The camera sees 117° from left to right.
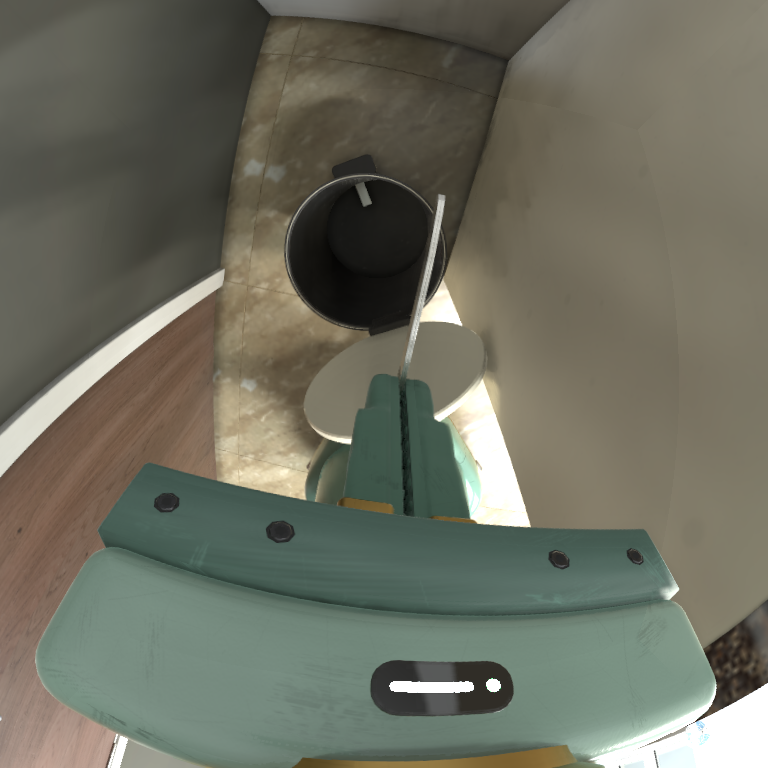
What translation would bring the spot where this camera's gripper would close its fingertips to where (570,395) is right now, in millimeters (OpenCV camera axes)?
(133, 3, 103)

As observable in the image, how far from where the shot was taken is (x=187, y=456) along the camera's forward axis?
958mm

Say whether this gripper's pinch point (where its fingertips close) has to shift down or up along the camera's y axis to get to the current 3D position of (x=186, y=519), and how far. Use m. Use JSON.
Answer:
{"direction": "down", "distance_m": 0.016}

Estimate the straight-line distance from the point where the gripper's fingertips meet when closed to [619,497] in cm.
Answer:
14.1

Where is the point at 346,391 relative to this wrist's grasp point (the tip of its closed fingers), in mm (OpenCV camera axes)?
(-53, 4, 327)

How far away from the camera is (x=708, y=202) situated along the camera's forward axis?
0.131m

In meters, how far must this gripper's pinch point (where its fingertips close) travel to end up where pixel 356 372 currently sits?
0.362

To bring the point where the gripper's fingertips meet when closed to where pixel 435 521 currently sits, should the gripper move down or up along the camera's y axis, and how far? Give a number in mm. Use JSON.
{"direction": "down", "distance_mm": 19}

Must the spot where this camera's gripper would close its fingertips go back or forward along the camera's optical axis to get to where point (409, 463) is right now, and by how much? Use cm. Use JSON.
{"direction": "back", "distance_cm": 5.0}

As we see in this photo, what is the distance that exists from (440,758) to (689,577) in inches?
6.15

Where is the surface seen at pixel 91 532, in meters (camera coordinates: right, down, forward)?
(-0.536, 0.272, 0.504)

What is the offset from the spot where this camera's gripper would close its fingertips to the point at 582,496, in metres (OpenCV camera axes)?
(0.122, 0.066, 0.058)

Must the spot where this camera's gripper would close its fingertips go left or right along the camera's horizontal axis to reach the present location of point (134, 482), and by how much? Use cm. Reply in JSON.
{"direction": "left", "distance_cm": 5.0}

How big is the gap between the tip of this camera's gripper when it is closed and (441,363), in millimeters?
313

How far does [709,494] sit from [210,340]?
1.069 metres

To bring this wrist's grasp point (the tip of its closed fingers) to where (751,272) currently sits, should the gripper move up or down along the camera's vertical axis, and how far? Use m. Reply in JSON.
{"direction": "up", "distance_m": 0.056}

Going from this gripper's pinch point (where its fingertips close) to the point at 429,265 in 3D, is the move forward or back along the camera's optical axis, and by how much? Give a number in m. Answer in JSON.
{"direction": "back", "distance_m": 0.029}

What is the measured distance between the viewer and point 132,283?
528mm

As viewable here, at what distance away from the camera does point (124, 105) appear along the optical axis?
1.087 ft

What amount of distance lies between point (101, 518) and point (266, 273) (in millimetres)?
688
